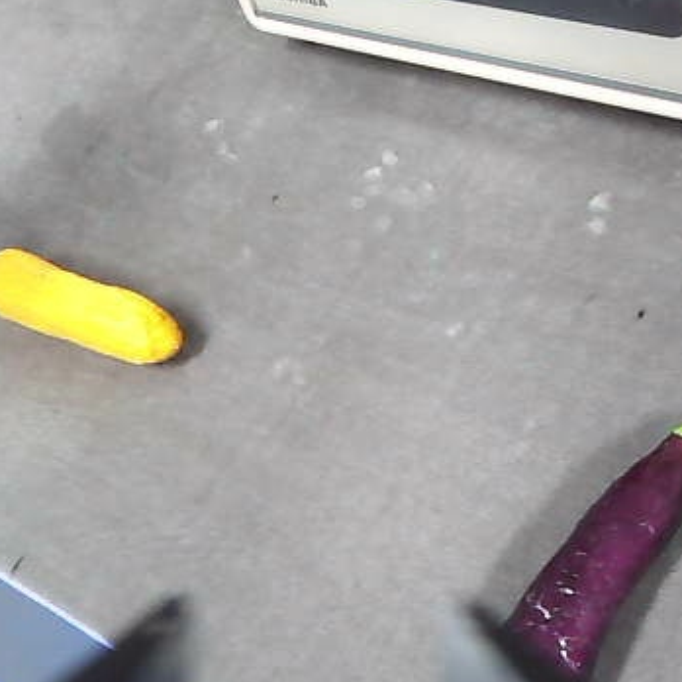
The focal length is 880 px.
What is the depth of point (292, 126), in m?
0.528
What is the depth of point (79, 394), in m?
0.489
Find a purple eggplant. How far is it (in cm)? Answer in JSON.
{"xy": [624, 541], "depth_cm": 34.0}
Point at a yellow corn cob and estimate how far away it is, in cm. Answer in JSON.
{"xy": [77, 306], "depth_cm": 47.3}
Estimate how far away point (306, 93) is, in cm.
53.6
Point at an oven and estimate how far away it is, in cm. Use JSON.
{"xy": [598, 36], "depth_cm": 40.8}
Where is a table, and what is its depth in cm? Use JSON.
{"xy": [324, 291], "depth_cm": 47.1}
